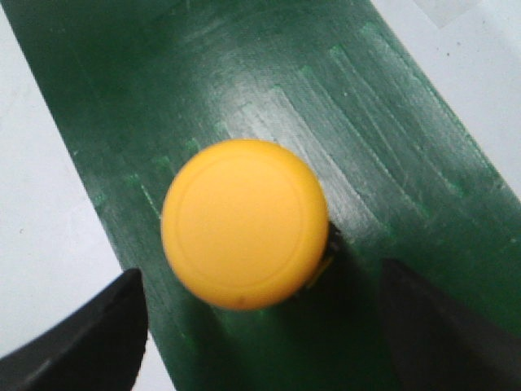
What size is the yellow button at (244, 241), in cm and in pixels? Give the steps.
True span ≈ 4.2 cm
Edge pixels: (244, 140), (244, 309)
Span in the image = 309 - 140 = 169 px
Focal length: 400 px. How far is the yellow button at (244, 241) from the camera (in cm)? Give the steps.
Distance from the camera = focal length × true span / span in the image = 400 × 4.2 / 169 = 9.9 cm
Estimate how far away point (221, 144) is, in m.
0.106
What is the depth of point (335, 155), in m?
0.162
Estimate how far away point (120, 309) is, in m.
0.096
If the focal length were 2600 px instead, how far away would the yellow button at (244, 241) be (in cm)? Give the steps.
Distance from the camera = focal length × true span / span in the image = 2600 × 4.2 / 169 = 64.6 cm
